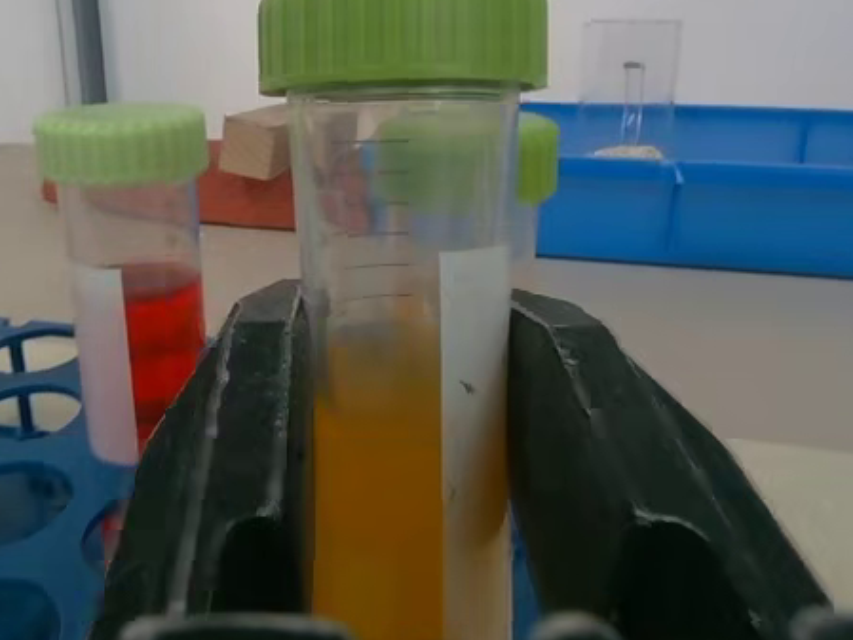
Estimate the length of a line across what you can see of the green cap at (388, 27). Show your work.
True size ~ 3.1 cm
Edges: (258, 30), (545, 24)
Size in the image = sqrt((545 - 258)**2 + (30 - 24)**2) = 287 px
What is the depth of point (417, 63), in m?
0.07
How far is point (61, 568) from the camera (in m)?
0.13
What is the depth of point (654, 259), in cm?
39.5
